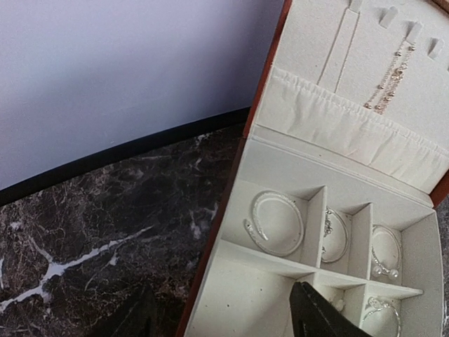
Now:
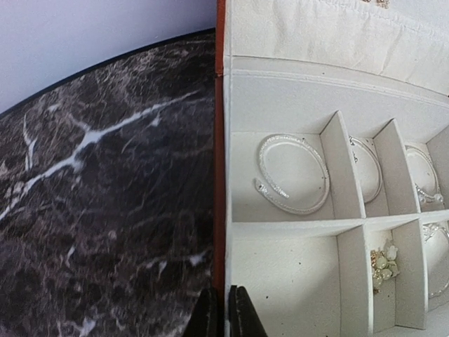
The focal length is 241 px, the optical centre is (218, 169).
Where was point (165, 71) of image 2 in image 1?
[120, 198]
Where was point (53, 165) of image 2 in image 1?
[23, 291]
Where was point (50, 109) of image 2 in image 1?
[12, 226]
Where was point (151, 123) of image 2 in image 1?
[109, 263]
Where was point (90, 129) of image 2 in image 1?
[53, 260]
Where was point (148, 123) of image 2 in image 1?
[106, 262]
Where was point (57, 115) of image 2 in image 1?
[19, 236]
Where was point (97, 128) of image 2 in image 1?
[59, 261]
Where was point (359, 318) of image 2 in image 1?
out of view
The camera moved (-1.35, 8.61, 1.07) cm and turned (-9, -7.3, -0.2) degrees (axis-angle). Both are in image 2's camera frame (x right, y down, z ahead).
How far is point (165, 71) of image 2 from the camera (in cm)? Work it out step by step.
Match in image 1: (120, 198)
Lens distortion: too large to triangulate
Depth ~ 21.4 cm
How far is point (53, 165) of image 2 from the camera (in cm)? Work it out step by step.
Match in image 1: (23, 291)
Lens distortion: too large to triangulate
Depth ~ 17.2 cm
